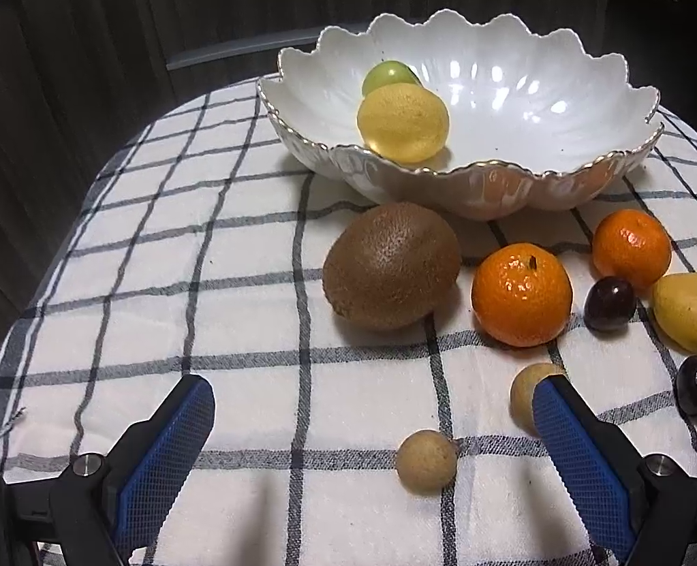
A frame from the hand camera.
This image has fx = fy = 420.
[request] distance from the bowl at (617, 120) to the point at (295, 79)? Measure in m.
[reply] 0.250 metres.
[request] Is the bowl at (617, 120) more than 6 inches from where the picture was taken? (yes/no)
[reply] Yes.
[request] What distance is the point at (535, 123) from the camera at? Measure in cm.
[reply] 30.6 centimetres.
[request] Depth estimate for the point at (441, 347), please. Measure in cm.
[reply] 18.9 centimetres.
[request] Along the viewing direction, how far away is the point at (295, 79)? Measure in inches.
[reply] 11.7 inches.
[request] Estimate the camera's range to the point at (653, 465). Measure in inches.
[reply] 2.4 inches.
